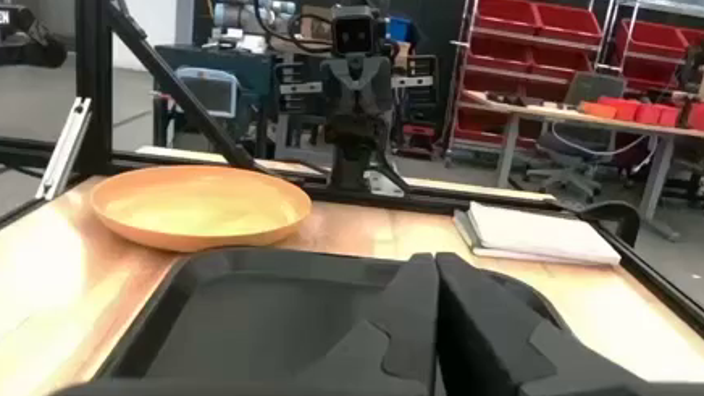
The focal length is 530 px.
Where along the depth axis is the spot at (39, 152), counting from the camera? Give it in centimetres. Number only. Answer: 76.2
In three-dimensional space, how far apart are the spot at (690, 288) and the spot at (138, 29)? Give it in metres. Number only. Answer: 3.233
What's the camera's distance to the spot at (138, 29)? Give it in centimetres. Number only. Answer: 68.5
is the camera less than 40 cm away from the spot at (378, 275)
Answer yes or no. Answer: no
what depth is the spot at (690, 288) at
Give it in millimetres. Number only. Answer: 2899
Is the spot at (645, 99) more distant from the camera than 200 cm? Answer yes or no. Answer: yes
